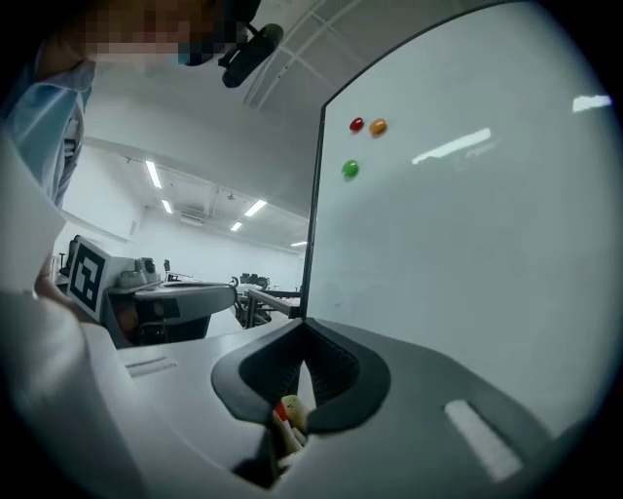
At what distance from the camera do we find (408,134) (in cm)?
14.1

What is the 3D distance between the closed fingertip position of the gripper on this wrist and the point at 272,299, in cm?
113.6

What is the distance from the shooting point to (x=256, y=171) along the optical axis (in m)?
1.696

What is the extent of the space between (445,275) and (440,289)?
0.013 m

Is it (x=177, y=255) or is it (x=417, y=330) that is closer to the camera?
(x=417, y=330)

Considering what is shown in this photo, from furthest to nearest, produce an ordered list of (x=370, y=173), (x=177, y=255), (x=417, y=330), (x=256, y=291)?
(x=177, y=255)
(x=256, y=291)
(x=370, y=173)
(x=417, y=330)

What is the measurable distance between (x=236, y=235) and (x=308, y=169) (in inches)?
169.77

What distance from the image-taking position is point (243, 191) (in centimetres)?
164.5

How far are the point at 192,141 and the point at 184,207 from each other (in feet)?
14.726

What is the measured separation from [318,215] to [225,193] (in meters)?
4.659

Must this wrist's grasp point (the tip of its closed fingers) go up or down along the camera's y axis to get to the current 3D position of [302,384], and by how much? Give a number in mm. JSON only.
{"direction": "down", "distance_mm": 189}

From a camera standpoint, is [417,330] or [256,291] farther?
[256,291]

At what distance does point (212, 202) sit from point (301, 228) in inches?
129.78

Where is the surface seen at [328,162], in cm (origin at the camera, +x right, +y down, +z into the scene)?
(3.5, -17.5, 27.6)

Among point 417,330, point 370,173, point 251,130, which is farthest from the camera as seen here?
point 251,130

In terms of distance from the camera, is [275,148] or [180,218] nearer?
[275,148]

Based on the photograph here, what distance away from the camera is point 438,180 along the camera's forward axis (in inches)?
4.40

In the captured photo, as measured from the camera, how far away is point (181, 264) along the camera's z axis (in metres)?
4.208

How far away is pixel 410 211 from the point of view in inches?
5.30

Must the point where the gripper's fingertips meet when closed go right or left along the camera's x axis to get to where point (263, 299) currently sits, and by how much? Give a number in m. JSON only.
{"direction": "left", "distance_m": 0.426}

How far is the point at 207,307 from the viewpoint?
4.93 inches

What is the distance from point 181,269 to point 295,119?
221.96 inches

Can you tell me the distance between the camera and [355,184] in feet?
0.672

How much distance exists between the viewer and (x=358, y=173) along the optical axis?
20.4 cm

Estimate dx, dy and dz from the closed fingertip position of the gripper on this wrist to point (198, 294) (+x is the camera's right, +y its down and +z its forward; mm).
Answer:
(-103, -7, 12)

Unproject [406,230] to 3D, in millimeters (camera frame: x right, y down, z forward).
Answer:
(98, -18, 135)

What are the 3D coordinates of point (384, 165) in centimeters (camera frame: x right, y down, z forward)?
(9.6, -10.9, 16.8)
